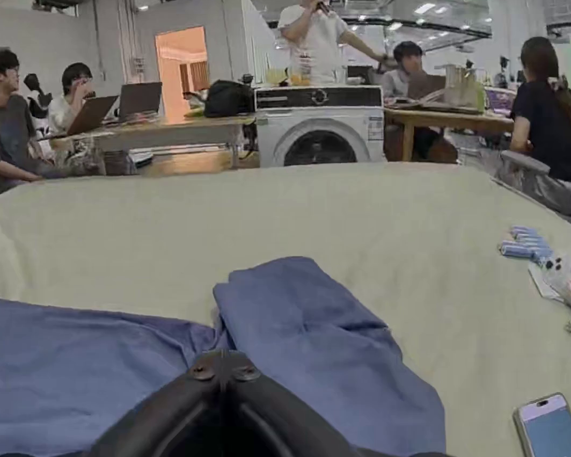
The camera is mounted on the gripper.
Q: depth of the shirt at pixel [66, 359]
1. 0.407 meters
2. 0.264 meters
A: 2
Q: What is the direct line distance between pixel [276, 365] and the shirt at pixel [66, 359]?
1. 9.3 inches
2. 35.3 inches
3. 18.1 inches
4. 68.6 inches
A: 1
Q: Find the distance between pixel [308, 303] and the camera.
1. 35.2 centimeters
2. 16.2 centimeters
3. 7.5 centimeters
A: 1
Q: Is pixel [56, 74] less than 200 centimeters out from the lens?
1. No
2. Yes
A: 1
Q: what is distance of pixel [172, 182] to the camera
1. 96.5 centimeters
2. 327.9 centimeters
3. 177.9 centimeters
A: 1
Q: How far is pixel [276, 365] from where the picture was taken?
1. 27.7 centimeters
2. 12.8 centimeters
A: 1
